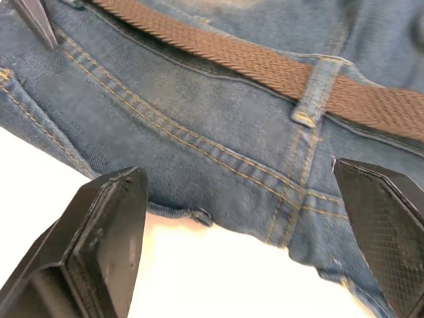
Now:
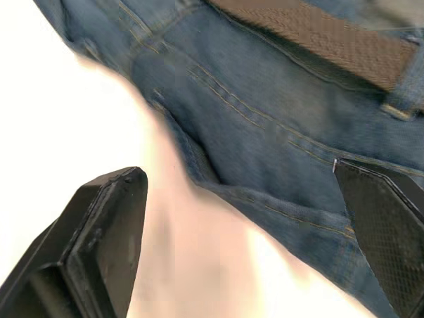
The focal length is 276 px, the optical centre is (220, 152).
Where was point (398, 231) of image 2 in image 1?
on the gripper
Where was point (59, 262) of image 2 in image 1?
on the gripper
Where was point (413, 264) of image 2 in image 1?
on the gripper
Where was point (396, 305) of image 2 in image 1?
on the gripper
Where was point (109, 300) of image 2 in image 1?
on the gripper
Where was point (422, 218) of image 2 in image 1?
on the gripper
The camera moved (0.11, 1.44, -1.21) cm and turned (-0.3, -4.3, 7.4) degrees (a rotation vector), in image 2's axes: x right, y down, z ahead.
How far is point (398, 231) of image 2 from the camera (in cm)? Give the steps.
Same point in image 1: it moves with the camera, so can't triangulate
Depth ≈ 6.7 cm
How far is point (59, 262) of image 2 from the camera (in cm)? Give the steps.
Same point in image 1: it moves with the camera, so can't triangulate
Depth ≈ 5.4 cm
